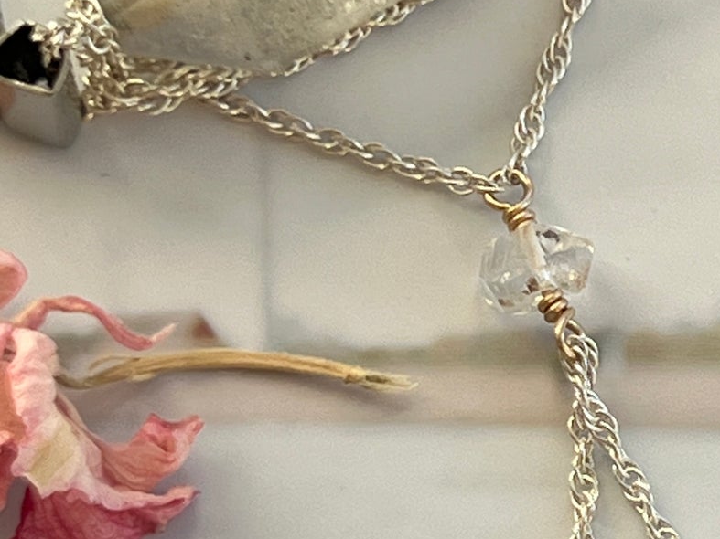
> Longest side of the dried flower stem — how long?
roughly 2.1 centimetres
